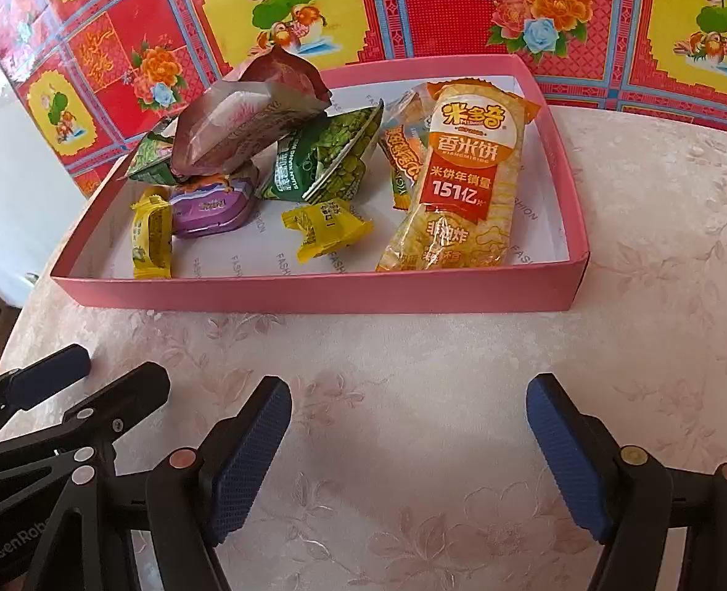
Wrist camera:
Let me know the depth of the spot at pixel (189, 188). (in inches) 8.1 inches.
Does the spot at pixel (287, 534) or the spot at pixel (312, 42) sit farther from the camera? The spot at pixel (312, 42).
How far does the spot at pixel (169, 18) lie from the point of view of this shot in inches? 8.0 inches.
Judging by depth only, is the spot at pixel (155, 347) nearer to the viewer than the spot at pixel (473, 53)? Yes.
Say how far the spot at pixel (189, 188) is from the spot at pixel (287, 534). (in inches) 7.4 inches.
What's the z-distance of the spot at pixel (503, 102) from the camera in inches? 5.5 inches.
